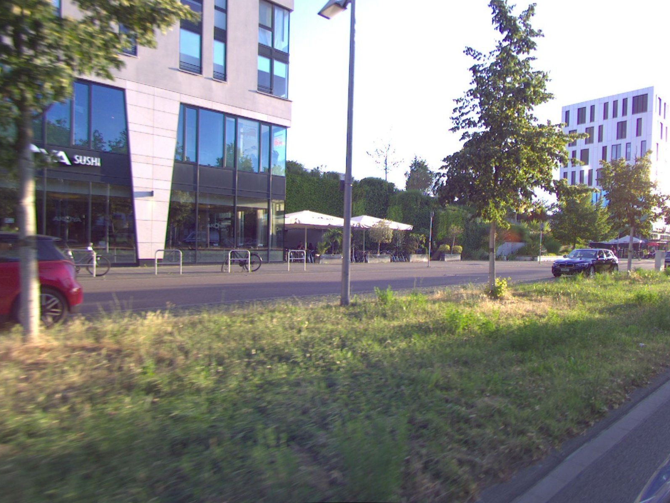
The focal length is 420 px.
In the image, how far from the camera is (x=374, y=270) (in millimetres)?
19643

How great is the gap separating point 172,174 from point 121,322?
13.3m

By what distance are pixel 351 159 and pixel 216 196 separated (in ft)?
43.6

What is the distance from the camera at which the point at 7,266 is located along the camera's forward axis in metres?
6.06

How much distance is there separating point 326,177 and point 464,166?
28.9 m

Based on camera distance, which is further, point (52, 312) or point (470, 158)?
point (470, 158)

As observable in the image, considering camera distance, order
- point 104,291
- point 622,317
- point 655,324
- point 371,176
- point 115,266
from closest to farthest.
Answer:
point 655,324 < point 622,317 < point 104,291 < point 115,266 < point 371,176

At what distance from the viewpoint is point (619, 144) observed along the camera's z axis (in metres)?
64.6

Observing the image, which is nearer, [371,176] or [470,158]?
[470,158]

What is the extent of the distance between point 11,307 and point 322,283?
879 centimetres

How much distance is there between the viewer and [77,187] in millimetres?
16600

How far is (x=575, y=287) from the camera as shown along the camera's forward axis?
37.9ft

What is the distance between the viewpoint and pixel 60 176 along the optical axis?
52.1ft

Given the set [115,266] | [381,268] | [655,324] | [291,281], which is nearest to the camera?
[655,324]

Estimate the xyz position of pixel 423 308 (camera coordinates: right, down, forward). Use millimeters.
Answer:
(1690, 1040, 7826)

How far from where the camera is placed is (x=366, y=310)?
24.7ft

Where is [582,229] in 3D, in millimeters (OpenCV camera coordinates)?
(25992, -2242, 42604)

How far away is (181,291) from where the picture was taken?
11.1 meters

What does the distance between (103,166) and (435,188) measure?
13.7m

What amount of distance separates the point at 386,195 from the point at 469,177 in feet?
97.3

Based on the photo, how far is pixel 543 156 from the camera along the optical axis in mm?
8144

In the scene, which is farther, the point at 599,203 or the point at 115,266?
the point at 599,203

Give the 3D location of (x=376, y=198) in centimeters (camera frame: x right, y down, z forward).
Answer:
(389, -473, 3827)
